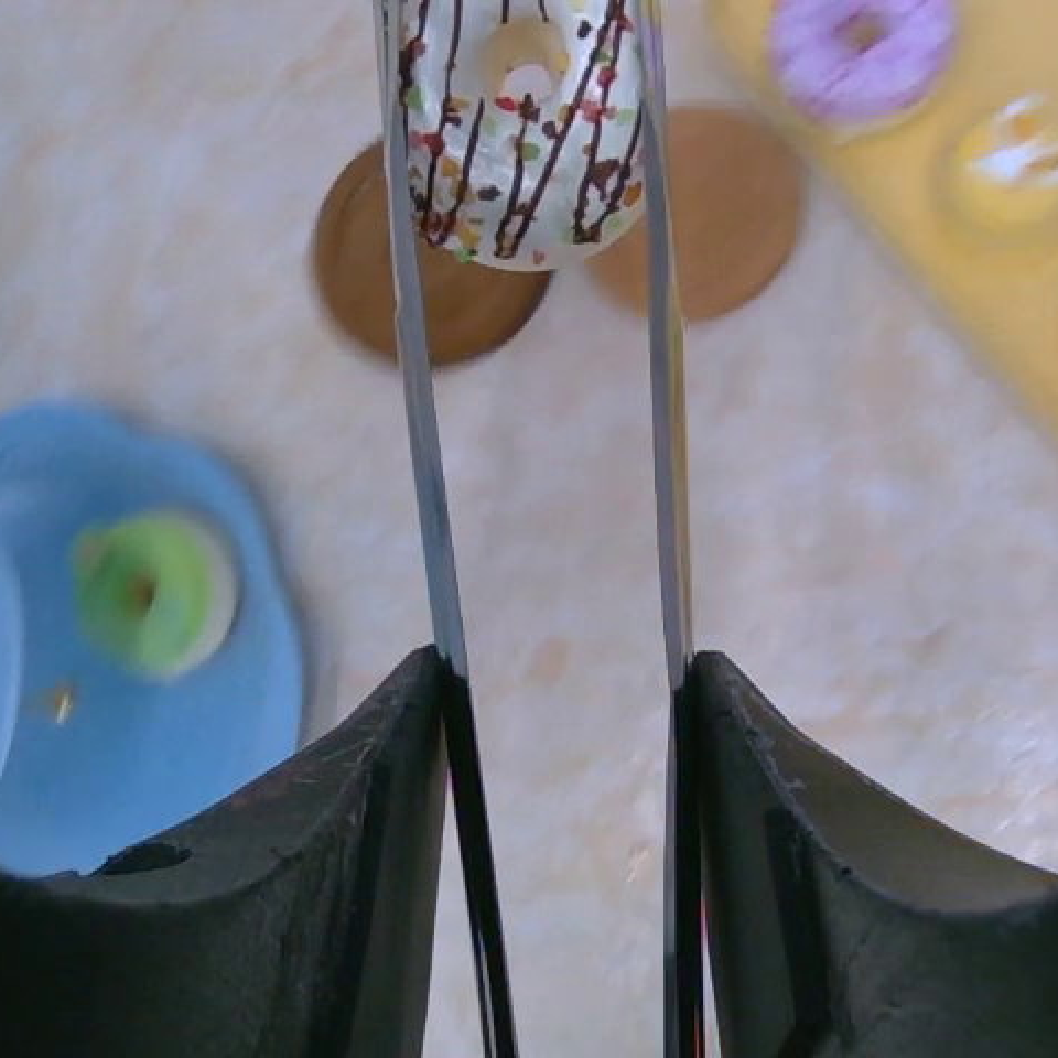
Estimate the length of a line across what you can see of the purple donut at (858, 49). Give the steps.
True size ≈ 6.2 cm
Edge pixels: (770, 63), (944, 63)
Apparent size = 944 − 770 = 174 px
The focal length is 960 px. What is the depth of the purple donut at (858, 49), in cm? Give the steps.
Depth = focal length × true size / apparent size = 960 × 6.2 / 174 = 34.2 cm
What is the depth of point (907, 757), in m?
0.339
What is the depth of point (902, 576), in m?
0.347
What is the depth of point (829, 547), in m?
0.355
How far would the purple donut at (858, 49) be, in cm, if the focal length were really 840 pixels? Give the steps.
Depth = focal length × true size / apparent size = 840 × 6.2 / 174 = 29.9 cm
